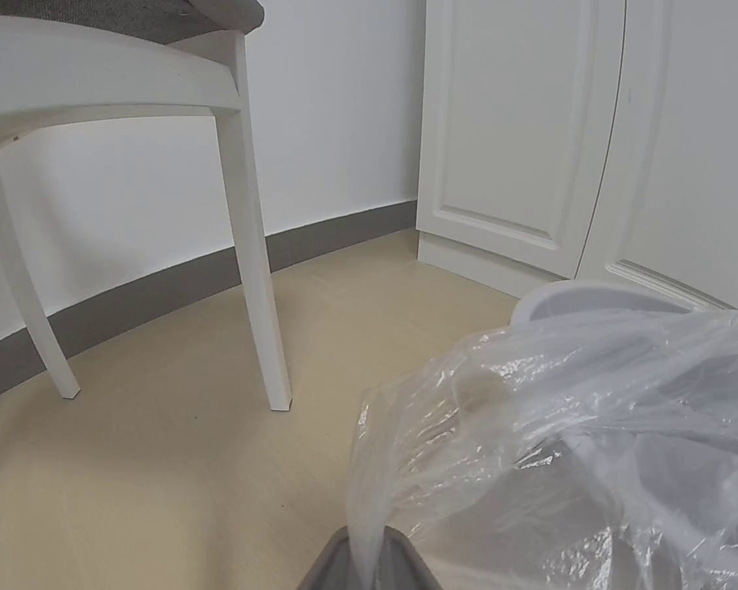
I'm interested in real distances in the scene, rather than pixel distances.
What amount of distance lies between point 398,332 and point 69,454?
0.55 metres

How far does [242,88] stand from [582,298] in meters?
0.31

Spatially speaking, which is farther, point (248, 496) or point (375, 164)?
point (375, 164)

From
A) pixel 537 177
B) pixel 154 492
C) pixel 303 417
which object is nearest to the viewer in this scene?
pixel 154 492

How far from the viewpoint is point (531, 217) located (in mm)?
642

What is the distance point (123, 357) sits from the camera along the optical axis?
1.701 feet

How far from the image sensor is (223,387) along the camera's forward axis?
1.507 feet

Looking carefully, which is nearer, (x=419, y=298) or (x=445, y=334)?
(x=445, y=334)

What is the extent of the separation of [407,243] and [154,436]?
84.4 cm

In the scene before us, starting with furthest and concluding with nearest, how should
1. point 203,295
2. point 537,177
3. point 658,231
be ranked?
point 203,295
point 537,177
point 658,231

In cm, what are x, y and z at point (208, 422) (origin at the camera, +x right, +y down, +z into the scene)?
(-21.5, 16.3, 39.8)

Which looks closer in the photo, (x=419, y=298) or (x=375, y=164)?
(x=419, y=298)

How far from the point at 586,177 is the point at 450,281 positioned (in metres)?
0.37

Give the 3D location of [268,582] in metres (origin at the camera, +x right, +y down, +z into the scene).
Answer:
(-0.091, 0.251, 0.224)

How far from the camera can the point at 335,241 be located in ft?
3.12

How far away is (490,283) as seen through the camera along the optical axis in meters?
0.77

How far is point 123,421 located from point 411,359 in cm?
44.6

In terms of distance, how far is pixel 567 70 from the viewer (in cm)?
49.7

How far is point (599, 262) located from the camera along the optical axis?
1.857 feet

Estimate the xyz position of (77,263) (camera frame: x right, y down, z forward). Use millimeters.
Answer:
(-521, -78, 495)

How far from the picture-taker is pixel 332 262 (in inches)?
35.04

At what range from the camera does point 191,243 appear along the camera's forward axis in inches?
25.85

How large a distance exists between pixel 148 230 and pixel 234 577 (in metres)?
0.61
